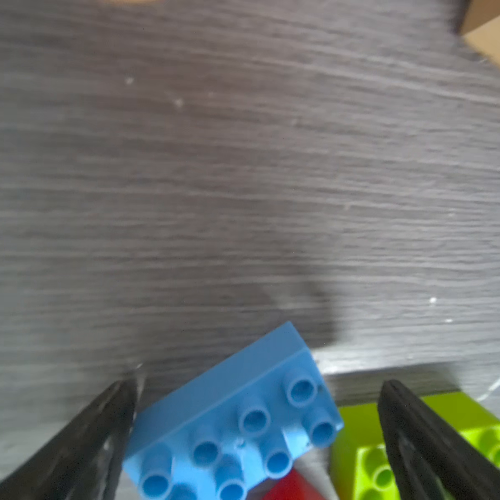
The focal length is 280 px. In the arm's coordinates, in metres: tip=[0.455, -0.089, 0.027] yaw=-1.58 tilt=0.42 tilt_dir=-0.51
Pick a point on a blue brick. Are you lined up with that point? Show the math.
Blue brick: at (233, 433)
Where the gripper would land: (251, 398)
Gap right in the picture: about -0.008 m
Gap up in the picture: about -0.003 m
Picture right, in the arm's axes = (cos(yaw), sin(yaw)) = (cos(-1.58), sin(-1.58)) = (-0.009, -1.000)
Picture up, in the arm's axes = (-sin(yaw), cos(yaw)) = (1.000, -0.009)
Move = gap right * picture right + gap up * picture up = -0.008 * (-0.009, -1.000) + (-0.003) * (1.000, -0.009) = (-0.003, 0.008) m
New position = tip + move = (0.455, -0.089) + (-0.003, 0.008) = (0.452, -0.081) m
Distance to move = sqrt((-0.003)^2 + 0.008^2) = 0.009 m
Lined up (within 0.02 m)? 0.009 < 0.02, so yes
